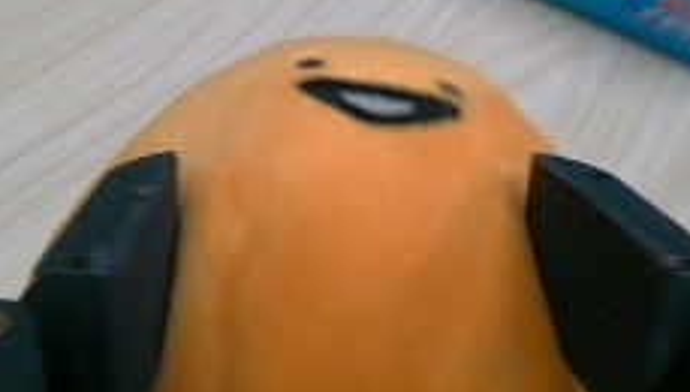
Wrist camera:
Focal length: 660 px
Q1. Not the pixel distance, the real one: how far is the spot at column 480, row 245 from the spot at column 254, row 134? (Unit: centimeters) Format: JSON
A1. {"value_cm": 3.8}

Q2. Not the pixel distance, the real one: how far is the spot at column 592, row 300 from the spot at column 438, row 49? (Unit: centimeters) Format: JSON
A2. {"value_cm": 20.6}

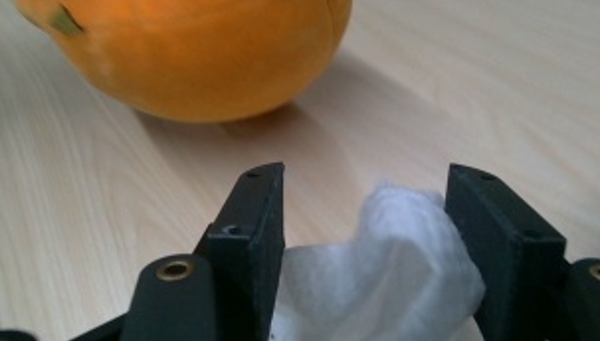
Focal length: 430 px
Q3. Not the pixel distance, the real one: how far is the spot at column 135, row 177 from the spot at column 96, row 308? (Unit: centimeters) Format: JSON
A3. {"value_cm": 7.5}

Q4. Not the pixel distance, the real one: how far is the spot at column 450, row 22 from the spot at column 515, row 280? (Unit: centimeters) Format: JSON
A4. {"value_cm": 27.3}

